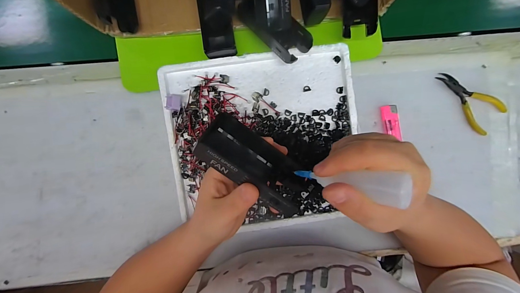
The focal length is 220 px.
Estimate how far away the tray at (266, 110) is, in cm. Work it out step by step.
Edges: (169, 149), (358, 123)
True size across the view ≈ 28.1 cm
Size in the image = sqrt((358 - 169)^2 + (149 - 123)^2) = 191 px
Depth = focal length * true size / size in the image = 220 * 28.1 / 191 = 32.4 cm
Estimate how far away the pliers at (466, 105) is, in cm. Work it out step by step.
Edges: (435, 77), (507, 110)
True size across the view ≈ 12.4 cm
Size in the image = sqrt((507 - 435)^2 + (110 - 77)^2) = 79 px
Depth = focal length * true size / size in the image = 220 * 12.4 / 79 = 34.5 cm
